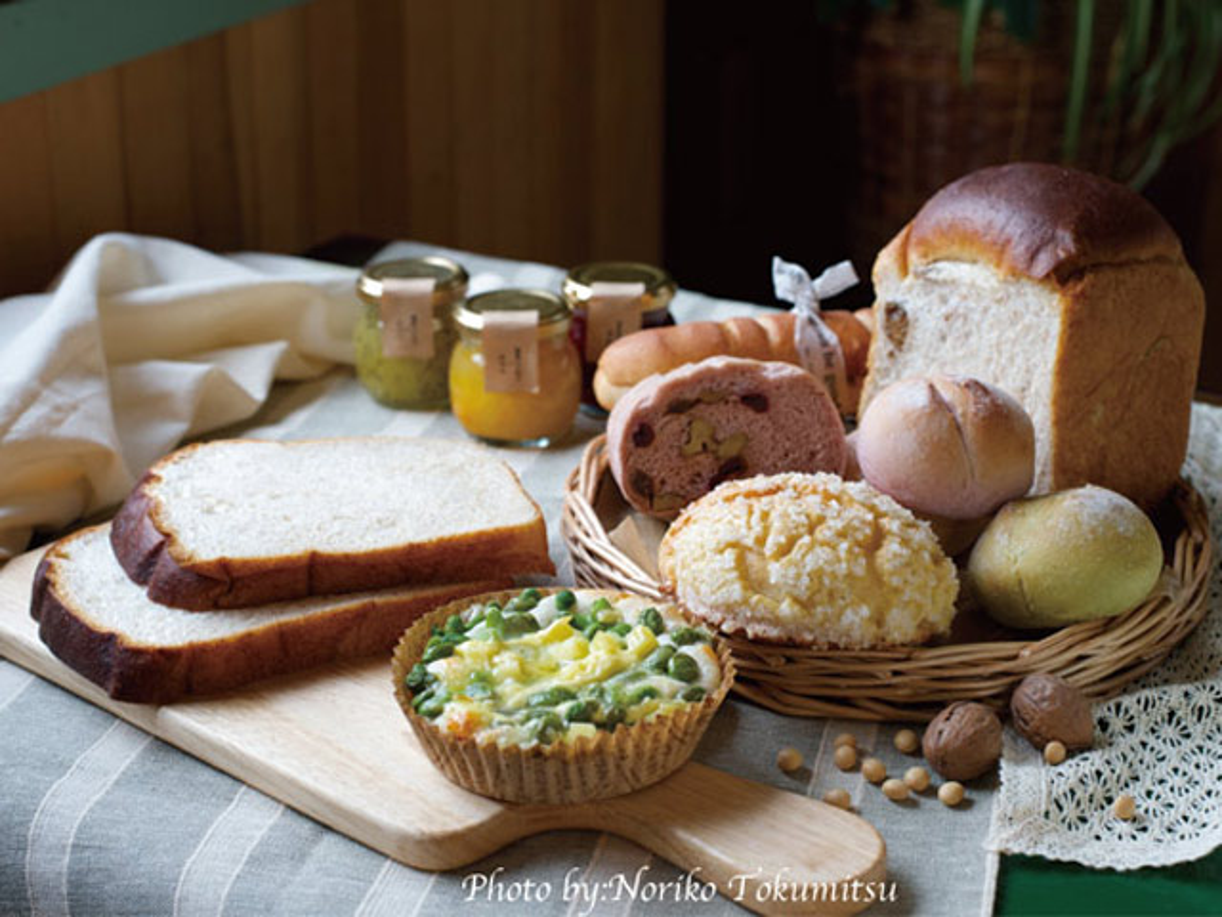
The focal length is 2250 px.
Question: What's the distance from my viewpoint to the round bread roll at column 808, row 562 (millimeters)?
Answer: Approx. 749 mm

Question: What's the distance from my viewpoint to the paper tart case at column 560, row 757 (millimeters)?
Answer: Approx. 686 mm

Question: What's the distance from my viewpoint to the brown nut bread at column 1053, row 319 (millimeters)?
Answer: Approx. 852 mm

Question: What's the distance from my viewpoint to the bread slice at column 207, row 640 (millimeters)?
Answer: Approx. 769 mm

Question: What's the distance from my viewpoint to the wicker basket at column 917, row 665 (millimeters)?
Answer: Approx. 747 mm

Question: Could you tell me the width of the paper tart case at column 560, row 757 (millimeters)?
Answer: Approx. 91 mm

